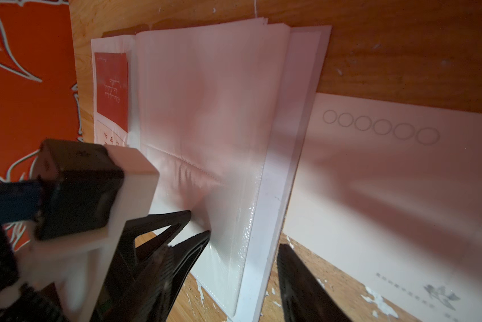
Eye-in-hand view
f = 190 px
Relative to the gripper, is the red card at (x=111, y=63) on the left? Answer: yes
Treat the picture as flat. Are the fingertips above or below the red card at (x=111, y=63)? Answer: below
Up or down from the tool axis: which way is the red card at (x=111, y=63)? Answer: up
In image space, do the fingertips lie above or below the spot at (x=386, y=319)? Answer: above
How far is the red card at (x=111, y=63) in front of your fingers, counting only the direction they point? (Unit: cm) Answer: 23.1 centimetres
